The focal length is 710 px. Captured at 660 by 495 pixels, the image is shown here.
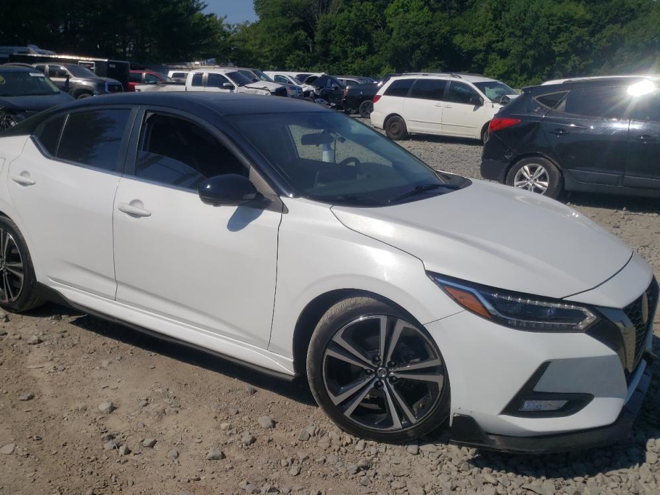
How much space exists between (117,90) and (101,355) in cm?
2139

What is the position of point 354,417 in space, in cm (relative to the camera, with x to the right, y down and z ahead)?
(12, 82, 346)

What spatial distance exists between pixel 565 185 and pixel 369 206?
20.7ft

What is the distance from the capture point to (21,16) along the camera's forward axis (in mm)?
40165

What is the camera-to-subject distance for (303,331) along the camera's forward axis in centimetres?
358

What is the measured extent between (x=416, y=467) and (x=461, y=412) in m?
0.39

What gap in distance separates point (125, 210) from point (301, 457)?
1.75 meters

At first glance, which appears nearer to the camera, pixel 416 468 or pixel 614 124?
pixel 416 468

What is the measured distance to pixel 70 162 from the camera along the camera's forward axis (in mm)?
4513

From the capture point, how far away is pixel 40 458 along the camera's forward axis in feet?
10.8

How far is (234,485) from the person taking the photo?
10.3ft

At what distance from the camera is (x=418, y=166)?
4607 mm

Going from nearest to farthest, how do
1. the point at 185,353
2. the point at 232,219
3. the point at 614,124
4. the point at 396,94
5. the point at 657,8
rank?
the point at 232,219 < the point at 185,353 < the point at 614,124 < the point at 396,94 < the point at 657,8

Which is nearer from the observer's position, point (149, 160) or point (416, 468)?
point (416, 468)

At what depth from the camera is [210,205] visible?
12.5 ft

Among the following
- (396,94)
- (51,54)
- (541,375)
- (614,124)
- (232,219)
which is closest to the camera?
(541,375)

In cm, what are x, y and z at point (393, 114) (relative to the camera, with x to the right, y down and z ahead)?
(161, -342, 1849)

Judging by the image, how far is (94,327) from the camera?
492 centimetres

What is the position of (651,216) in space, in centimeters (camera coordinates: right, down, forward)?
(391, -37, 891)

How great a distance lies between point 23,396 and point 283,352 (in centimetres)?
151

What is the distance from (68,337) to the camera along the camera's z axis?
4703 mm

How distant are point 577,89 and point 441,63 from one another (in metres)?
66.5

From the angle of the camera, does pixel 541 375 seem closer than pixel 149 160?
Yes
